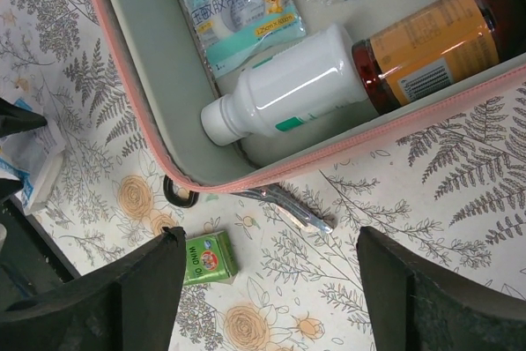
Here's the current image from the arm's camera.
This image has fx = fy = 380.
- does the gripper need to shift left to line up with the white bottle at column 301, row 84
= no
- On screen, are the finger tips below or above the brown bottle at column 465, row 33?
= below
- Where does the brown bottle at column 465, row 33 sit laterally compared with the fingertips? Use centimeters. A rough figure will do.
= right: 9
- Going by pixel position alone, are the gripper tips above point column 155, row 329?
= yes
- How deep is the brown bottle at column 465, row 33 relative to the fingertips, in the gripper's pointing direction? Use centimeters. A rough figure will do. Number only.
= 8
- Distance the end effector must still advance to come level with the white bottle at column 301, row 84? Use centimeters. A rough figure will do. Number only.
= 9
